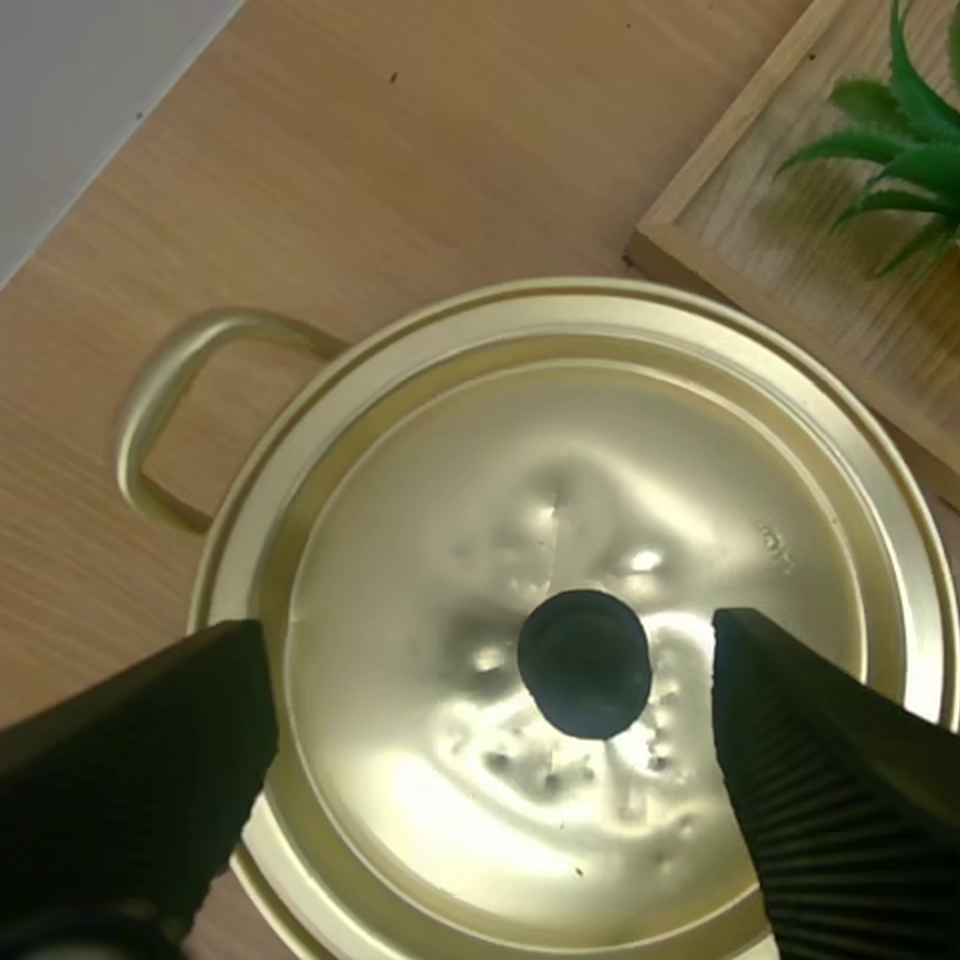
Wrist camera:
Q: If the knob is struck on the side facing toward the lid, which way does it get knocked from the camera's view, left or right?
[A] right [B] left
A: A
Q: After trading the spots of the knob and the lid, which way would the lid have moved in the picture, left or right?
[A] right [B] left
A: A
